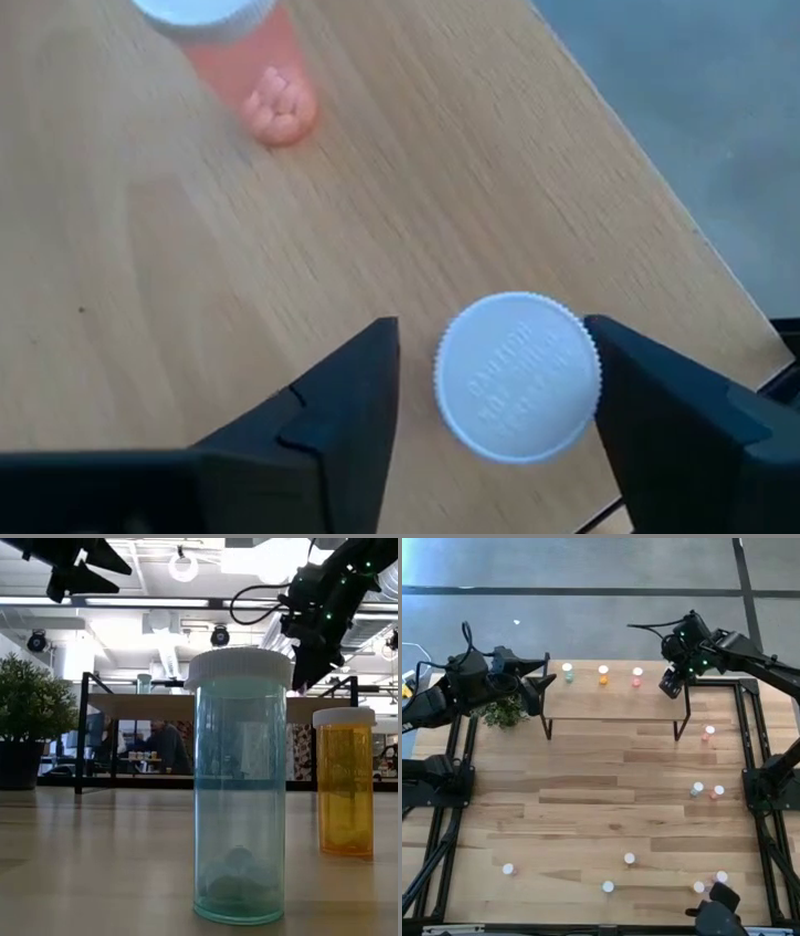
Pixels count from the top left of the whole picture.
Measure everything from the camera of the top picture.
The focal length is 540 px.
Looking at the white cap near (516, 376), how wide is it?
0.027 metres.
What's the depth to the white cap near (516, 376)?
0.085 metres.
